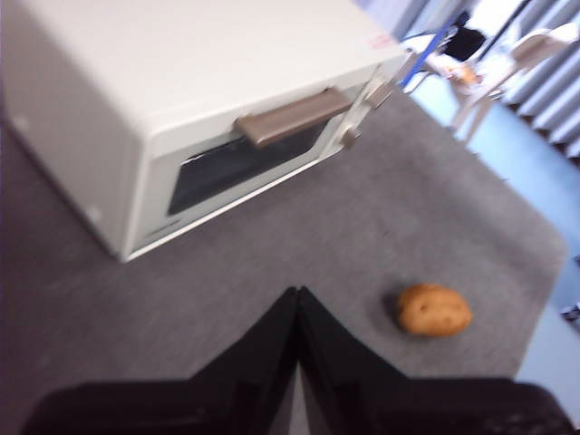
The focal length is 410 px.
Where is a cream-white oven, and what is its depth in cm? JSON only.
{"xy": [164, 112], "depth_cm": 27.4}
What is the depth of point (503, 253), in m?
0.69
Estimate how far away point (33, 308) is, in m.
0.36
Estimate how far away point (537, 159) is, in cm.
276.8
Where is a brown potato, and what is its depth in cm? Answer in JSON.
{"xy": [433, 310], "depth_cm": 48.0}
